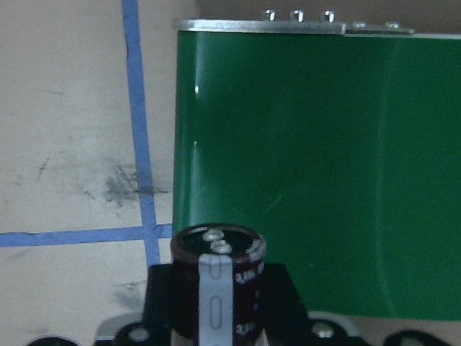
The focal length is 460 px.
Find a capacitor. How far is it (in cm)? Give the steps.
Position in the image: (217, 290)
Edge pixels: (171, 294), (260, 294)
Size in pixels = 260 - 171 = 89 px
Actual size ~ 2.7 cm
Distance = focal length * actual size / size in pixels = 460 * 2.7 / 89 = 14.0 cm
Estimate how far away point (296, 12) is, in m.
0.29
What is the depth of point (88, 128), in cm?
31.1
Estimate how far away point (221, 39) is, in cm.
21.9
